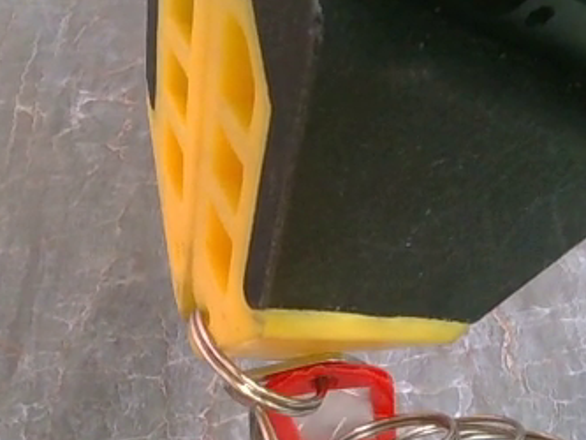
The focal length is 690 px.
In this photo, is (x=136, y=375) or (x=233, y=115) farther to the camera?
(x=136, y=375)

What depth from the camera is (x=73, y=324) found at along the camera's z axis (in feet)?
0.89

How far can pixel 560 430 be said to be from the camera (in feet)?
0.80

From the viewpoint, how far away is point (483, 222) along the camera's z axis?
79 millimetres

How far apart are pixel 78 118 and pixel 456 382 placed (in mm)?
218

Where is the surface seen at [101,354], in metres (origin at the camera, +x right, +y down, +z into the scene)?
(-0.074, 0.052, 0.265)

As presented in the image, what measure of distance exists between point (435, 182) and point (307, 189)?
0.57 inches

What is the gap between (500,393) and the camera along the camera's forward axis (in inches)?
9.97

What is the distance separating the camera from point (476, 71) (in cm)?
6.4

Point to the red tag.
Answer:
(326, 403)

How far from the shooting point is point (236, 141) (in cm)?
7.5

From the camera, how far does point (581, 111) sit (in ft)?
0.25

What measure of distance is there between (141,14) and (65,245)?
160 mm

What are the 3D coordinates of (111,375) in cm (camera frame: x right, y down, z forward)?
(-6.9, 5.9, 25.9)

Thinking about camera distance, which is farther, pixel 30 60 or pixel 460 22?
pixel 30 60

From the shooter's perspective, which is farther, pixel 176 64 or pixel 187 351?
pixel 187 351

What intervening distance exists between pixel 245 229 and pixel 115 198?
249mm

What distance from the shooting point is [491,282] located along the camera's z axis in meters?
0.09
